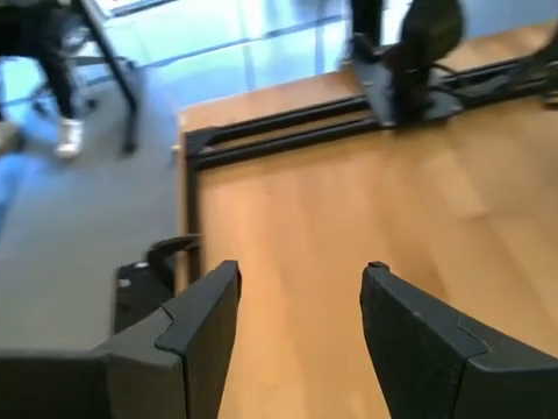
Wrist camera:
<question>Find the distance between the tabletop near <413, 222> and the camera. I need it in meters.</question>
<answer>0.51 meters</answer>
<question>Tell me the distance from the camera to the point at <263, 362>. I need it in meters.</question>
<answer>0.42 meters</answer>
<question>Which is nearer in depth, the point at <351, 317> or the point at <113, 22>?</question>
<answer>the point at <351, 317></answer>
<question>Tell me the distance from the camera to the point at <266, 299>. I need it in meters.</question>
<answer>0.47 meters</answer>
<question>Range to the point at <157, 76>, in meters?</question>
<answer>2.29 meters</answer>
